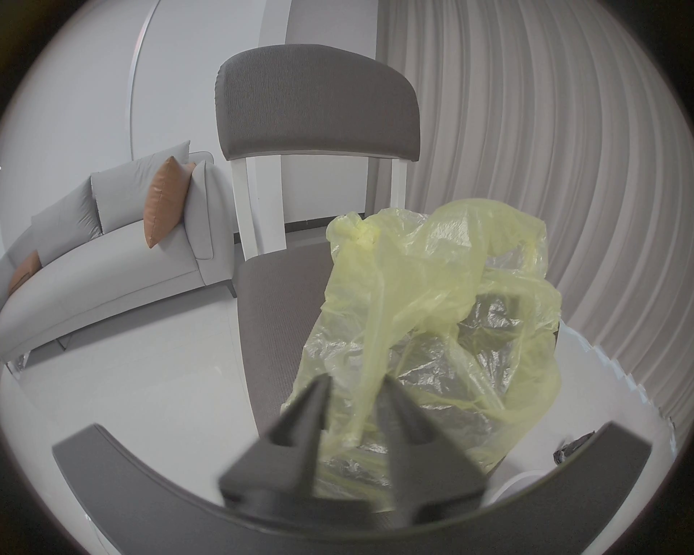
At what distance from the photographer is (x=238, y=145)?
0.697 ft

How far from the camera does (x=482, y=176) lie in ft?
3.184

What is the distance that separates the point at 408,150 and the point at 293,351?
1.409 ft

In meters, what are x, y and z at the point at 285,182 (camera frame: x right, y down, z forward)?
(-0.516, -0.797, 1.421)

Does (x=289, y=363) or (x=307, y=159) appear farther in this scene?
(x=307, y=159)

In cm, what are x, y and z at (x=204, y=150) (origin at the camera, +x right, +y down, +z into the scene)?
(-98.0, -87.3, 92.9)

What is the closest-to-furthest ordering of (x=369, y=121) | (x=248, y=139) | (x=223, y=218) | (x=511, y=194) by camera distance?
(x=248, y=139), (x=369, y=121), (x=223, y=218), (x=511, y=194)

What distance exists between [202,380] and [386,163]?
1.946m

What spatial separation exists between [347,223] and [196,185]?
693 millimetres

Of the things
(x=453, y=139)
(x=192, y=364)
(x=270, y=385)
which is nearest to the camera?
(x=270, y=385)

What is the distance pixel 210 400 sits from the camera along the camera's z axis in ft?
1.424

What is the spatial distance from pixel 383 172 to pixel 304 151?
1.617 m

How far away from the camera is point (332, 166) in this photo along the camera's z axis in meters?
1.565

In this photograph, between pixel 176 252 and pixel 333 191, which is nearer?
pixel 176 252

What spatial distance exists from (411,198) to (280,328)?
1.587 metres

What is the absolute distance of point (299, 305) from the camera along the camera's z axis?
19.6 centimetres

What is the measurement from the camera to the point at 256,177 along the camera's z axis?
695mm

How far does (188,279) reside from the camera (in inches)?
26.01

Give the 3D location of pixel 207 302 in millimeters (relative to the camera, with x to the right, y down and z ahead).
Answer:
(-701, 127, 802)

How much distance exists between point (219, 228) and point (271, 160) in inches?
14.59

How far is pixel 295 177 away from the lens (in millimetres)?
1462

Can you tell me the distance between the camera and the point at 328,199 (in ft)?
5.690

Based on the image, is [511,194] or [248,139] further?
[511,194]
